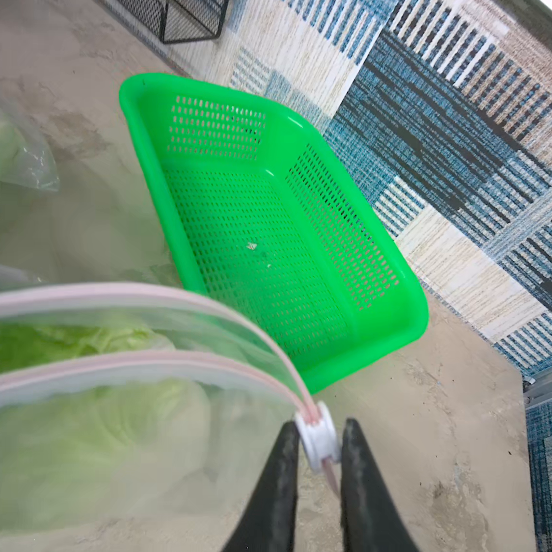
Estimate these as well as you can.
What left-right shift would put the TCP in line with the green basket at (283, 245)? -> 5.8 cm left
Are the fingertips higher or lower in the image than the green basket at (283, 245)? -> lower
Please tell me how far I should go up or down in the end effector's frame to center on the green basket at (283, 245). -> 10.3 cm down
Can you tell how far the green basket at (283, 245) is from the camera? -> about 46.6 cm
